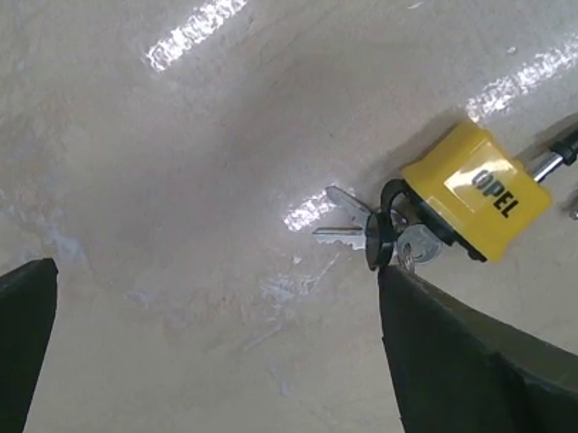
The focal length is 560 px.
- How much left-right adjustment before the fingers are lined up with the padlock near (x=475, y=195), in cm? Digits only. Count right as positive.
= +9.4
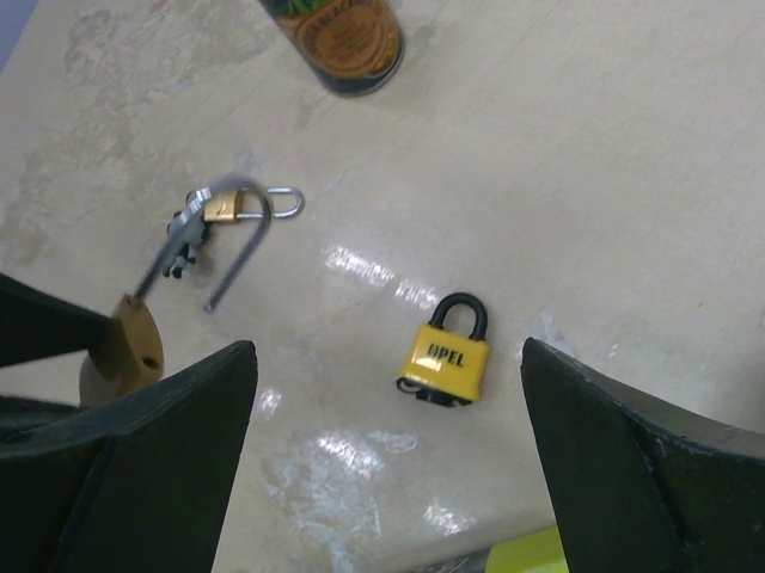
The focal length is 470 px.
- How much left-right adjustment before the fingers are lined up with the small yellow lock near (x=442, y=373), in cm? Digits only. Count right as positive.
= +3.1
